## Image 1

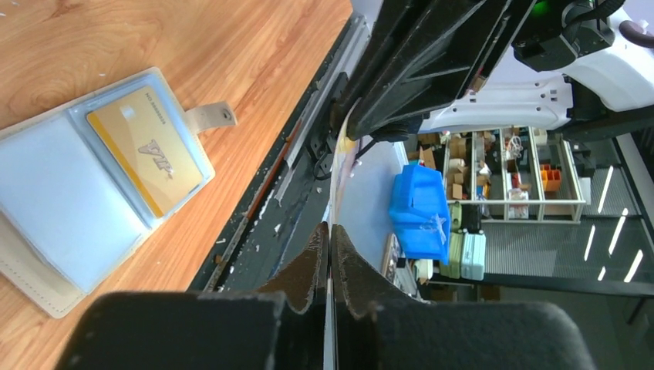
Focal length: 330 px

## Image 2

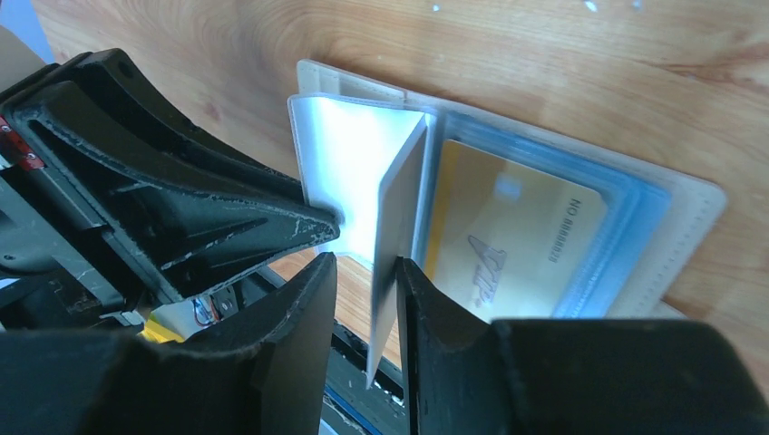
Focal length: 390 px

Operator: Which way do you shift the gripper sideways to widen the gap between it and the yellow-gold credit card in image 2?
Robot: left
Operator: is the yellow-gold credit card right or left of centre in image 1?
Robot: left
